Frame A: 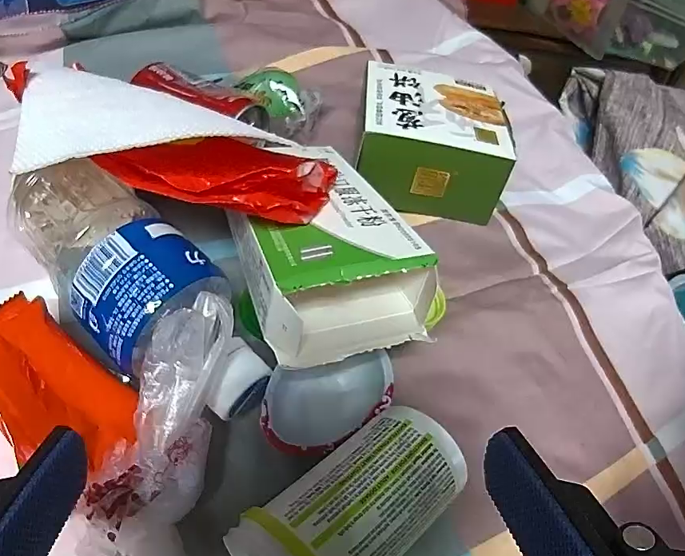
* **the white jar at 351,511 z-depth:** 16 cm
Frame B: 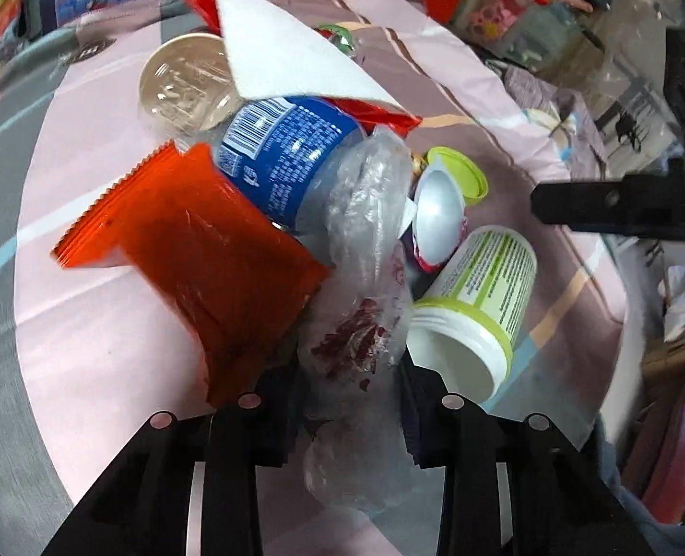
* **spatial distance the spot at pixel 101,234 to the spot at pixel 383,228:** 10 cm
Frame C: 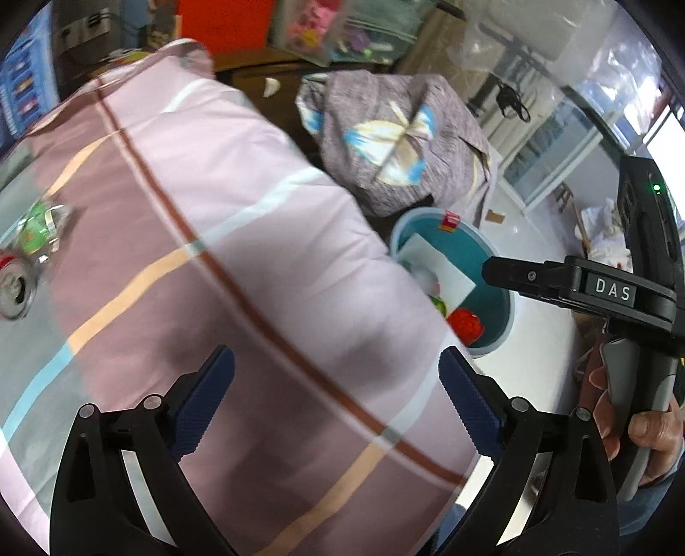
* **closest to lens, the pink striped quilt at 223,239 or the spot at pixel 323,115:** The pink striped quilt at 223,239
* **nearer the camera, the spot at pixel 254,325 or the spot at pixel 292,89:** The spot at pixel 254,325
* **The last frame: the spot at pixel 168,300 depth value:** 16 cm
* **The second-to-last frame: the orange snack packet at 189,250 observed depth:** 9 cm
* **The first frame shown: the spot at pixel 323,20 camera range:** 48 cm
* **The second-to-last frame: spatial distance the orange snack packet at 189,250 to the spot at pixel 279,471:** 10 cm
